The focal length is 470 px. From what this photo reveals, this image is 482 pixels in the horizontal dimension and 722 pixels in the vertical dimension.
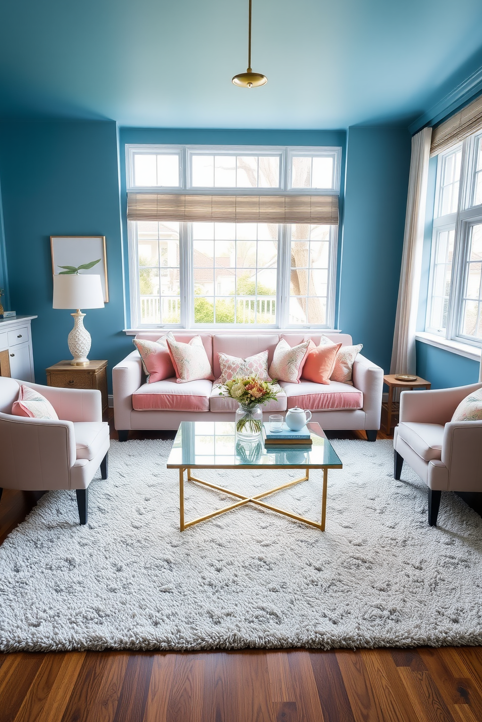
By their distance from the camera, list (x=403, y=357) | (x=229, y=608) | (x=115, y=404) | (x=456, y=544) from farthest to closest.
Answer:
(x=403, y=357) → (x=115, y=404) → (x=456, y=544) → (x=229, y=608)

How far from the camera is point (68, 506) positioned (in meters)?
2.92

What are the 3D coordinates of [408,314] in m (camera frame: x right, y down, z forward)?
(1.69, -0.47, 4.70)

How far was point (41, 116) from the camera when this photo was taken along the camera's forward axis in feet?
14.9

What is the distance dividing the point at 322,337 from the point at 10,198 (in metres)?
3.45

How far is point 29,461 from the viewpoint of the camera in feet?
8.50

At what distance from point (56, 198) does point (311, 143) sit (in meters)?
2.69

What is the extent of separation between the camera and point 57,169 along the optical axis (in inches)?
187

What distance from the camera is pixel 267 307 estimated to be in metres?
5.18

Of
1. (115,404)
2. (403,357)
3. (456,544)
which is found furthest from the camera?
(403,357)

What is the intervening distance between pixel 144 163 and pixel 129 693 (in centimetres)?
468

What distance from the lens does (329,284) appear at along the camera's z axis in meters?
5.10

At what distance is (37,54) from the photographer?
3.25 meters

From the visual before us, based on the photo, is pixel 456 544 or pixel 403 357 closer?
pixel 456 544

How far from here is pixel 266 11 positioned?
272 centimetres

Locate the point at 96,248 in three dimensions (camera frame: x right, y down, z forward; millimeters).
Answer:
(-1491, -1159, 4872)

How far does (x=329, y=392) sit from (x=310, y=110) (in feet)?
8.52

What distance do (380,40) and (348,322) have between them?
2621 millimetres

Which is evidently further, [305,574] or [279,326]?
[279,326]

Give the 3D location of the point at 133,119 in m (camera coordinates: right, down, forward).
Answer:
(-1.04, -2.36, 4.59)

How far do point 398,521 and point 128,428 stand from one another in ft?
7.55

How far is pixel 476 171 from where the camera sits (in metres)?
3.86

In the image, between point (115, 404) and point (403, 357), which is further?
point (403, 357)
